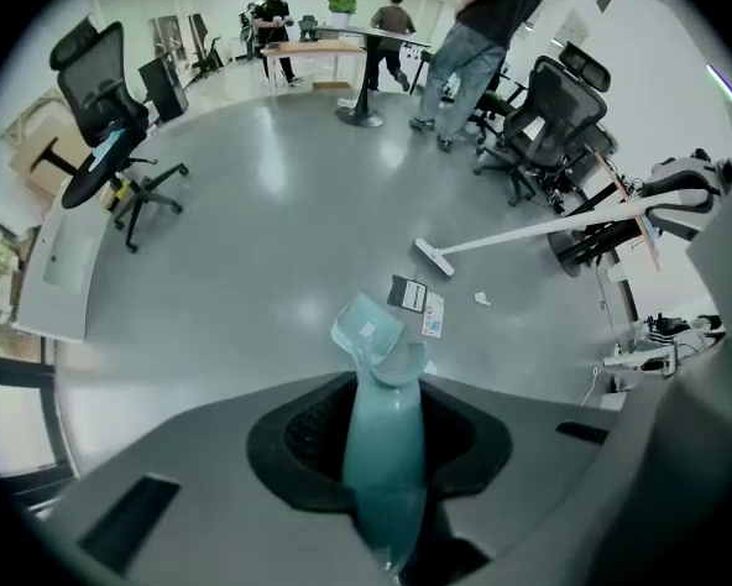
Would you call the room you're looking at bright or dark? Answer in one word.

Bright

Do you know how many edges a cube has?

A cube has twelve edges.

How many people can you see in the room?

I can see three people.

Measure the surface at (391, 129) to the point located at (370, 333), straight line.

Approximately 165.9 cm.

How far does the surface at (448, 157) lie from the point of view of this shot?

Approximately 124.7 cm.

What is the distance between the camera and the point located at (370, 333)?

Approximately 77.8 cm.

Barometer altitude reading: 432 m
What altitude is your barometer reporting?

432 m

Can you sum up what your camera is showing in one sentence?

A wide-angle view of an office-like room with a grey floor, desks, chairs and people, with a long white pole ending in a flat head reaching over some small items on the floor.

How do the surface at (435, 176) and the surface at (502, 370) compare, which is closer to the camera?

The surface at (502, 370).

